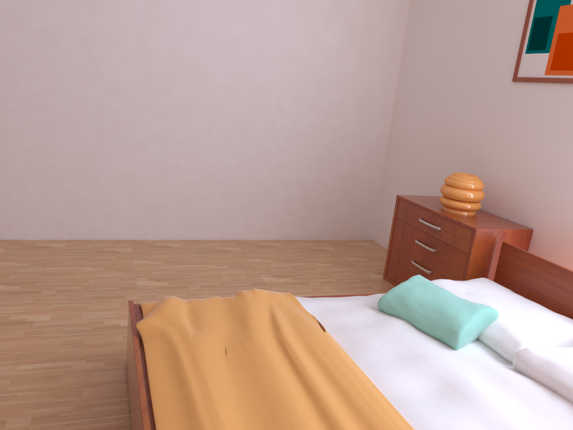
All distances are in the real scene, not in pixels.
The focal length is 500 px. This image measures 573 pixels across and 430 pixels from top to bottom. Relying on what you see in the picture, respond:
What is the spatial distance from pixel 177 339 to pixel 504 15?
277cm

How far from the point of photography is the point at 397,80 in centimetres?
420

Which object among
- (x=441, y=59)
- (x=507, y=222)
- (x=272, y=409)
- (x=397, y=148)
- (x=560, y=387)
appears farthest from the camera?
(x=397, y=148)

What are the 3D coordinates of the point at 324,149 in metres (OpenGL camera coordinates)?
(0.32, 0.54, -4.15)

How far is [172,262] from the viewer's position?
3428 mm

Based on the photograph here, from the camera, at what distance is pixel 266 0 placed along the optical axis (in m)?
3.67

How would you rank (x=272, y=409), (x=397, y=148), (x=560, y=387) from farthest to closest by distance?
(x=397, y=148)
(x=560, y=387)
(x=272, y=409)

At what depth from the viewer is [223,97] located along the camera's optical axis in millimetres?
3750

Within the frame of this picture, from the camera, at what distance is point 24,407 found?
1.84m

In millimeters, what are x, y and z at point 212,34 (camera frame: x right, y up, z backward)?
(-538, 1310, -3603)

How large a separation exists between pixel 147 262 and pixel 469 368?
2.25 metres

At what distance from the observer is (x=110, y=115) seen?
11.5 ft

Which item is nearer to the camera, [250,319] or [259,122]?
[250,319]

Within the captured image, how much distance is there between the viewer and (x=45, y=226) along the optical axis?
3.57 m

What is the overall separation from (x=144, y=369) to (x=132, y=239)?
2273mm

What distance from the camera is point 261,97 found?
152 inches

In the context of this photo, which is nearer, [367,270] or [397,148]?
[367,270]

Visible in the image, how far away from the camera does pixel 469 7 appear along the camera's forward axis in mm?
3395

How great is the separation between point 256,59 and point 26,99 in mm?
1621

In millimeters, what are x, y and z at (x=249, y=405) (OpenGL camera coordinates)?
(-111, -565, -1477)

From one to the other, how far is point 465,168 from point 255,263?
1614 mm

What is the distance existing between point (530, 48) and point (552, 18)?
19 centimetres

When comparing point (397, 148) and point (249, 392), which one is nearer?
point (249, 392)
